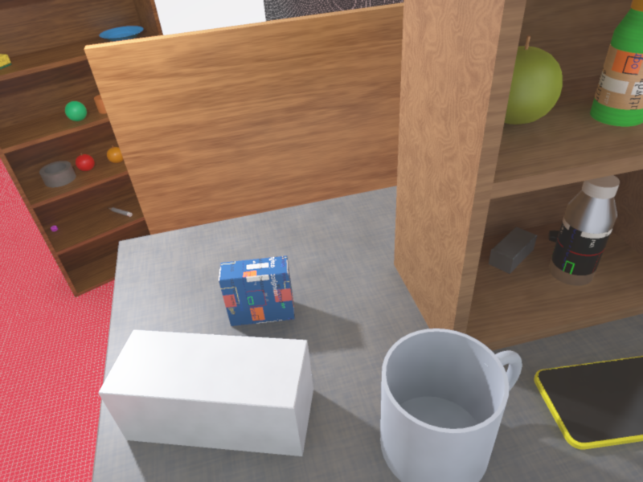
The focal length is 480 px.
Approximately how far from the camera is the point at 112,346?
52.2 centimetres

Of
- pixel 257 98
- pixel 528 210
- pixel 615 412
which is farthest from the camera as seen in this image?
pixel 257 98

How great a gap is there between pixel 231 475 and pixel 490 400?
0.222m

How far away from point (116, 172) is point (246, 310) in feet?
4.904

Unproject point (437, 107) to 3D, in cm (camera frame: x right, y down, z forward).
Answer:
(9.3, -10.7, 38.8)

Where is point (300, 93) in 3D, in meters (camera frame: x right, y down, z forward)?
(-0.039, -0.270, 0.885)

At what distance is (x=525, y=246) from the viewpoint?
0.551m

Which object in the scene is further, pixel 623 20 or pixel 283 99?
pixel 283 99

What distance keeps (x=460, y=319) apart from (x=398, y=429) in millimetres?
133

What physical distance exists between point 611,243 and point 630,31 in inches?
11.24

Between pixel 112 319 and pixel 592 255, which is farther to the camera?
pixel 112 319

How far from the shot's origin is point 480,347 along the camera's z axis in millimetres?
376

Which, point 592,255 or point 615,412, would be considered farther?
point 592,255

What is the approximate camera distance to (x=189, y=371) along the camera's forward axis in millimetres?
399

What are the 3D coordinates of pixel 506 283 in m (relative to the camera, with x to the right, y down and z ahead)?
(0.206, 0.048, 0.538)

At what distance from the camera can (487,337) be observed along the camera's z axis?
48.1 cm

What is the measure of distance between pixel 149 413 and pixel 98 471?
75mm

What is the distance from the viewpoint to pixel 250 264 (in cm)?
50.6

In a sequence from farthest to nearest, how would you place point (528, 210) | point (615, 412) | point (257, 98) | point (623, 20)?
point (257, 98) > point (528, 210) > point (615, 412) > point (623, 20)

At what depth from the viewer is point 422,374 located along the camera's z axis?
1.392 ft

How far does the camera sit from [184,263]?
0.623 metres

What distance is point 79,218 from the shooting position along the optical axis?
1961 mm

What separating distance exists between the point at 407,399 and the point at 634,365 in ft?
0.709
